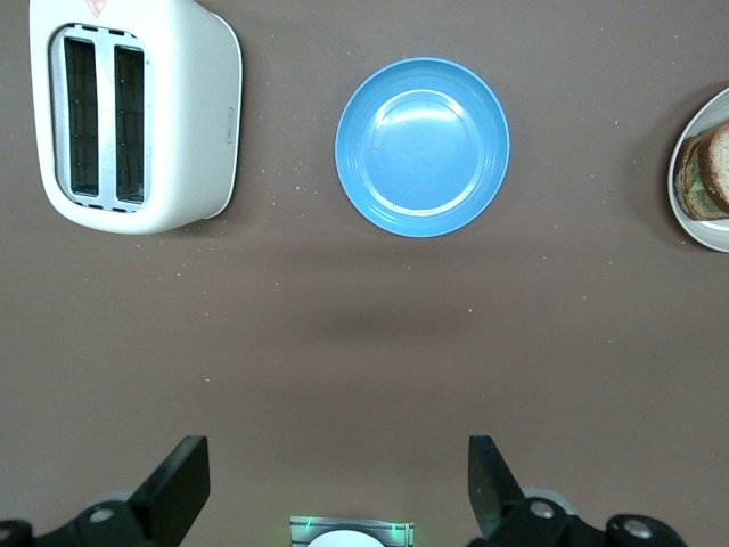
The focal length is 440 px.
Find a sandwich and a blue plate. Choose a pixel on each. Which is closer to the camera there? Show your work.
Sandwich: pixel (702, 173), depth ≈ 47.1 cm
Blue plate: pixel (422, 147), depth ≈ 52.0 cm
Depths: 47.1 < 52.0
Answer: sandwich
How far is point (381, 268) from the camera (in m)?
0.571
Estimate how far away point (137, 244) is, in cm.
57.5
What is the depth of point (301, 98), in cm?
51.5
